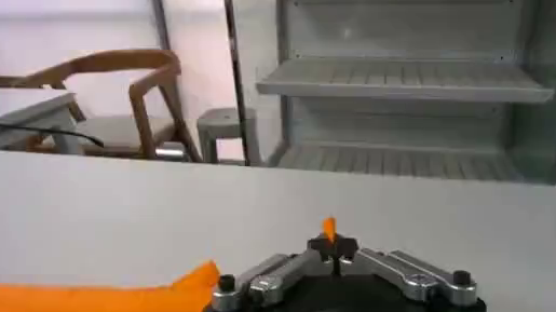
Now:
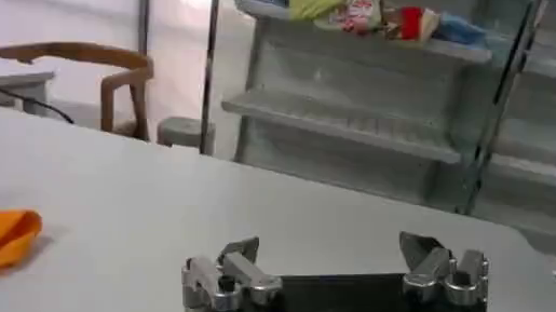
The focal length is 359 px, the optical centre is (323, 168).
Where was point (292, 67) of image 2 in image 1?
[325, 27]
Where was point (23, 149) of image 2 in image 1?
[22, 208]
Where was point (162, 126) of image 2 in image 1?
[201, 123]
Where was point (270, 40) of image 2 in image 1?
[295, 0]
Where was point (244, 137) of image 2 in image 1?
[287, 118]
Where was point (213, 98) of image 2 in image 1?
[245, 82]
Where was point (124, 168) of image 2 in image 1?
[145, 212]
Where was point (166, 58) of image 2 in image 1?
[191, 48]
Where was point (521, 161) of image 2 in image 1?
out of view
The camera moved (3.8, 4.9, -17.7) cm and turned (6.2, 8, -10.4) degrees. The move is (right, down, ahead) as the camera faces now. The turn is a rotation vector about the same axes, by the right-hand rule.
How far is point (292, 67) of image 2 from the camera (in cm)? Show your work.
Match in image 1: (325, 27)
Lens distortion: small
Corrected for the turn = (325, 27) rotated by (-6.2, -8, 10.4) degrees = (297, 68)
Disparity in x = 297 - 292 = 5 px, too small to triangulate
Depth by eye ≈ 161.5 cm
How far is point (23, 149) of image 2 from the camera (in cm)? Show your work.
Match in image 1: (22, 208)
Lens distortion: small
Corrected for the turn = (22, 208) rotated by (-6.2, -8, 10.4) degrees = (-86, 187)
Disparity in x = -86 - 23 = -109 px
Pixels from centre = -86 - 323 = -409 px
Depth = (focal length · move right - pixels from centre · move ahead) / disparity = (359 · 3.8 - (-409) · (-17.7)) / (-109) = (1364.2 - 7239.3) / (-109) = -5875.1 / (-109) = 53.9 cm
